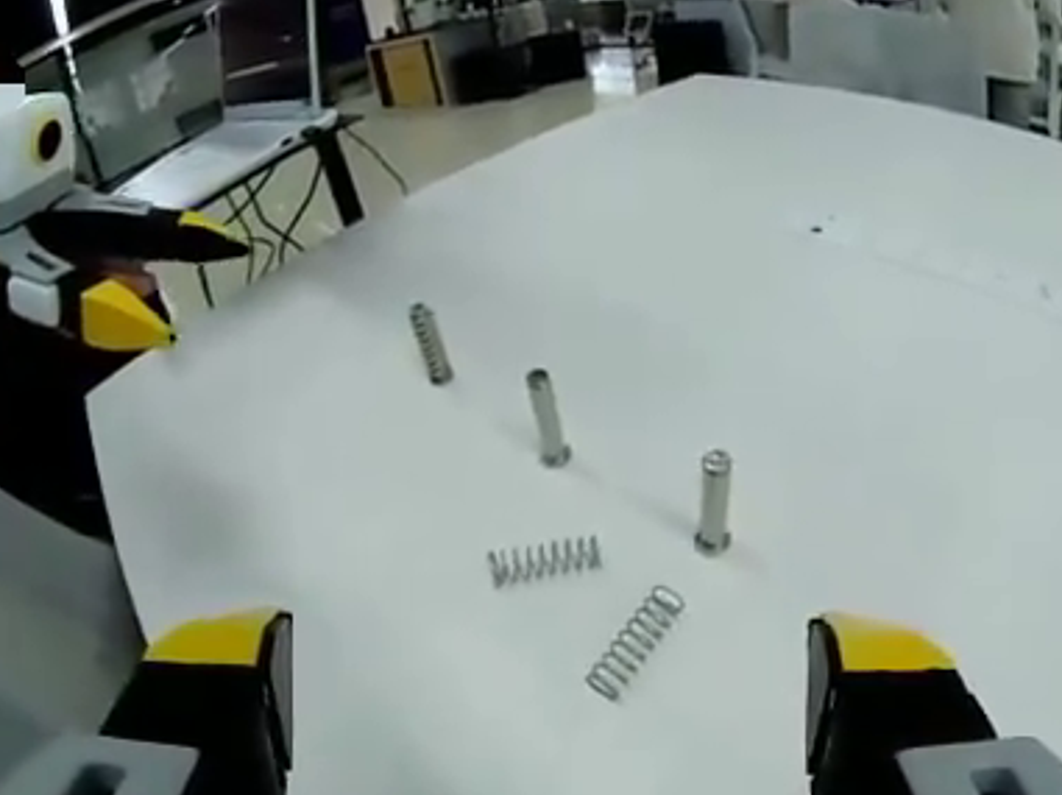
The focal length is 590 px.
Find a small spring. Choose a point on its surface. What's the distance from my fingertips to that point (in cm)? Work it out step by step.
Where the fingertips would meet: at (556, 639), depth ≈ 12.5 cm
Small spring: at (567, 553), depth ≈ 27.3 cm
Ahead = object depth − fingertip depth = 27.3 − 12.5 = 14.8 cm
Right of the fingertips ≈ 0.9 cm
Down from the fingertips ≈ 2.6 cm
Straight-line distance = √(ahead² + right² + down²) = √(14.8² + 0.9² + 2.6²) = 15.1 cm
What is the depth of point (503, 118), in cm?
403.7
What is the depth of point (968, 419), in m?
0.280
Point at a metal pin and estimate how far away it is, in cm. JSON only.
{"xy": [717, 467], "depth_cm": 22.6}
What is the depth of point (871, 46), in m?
0.983
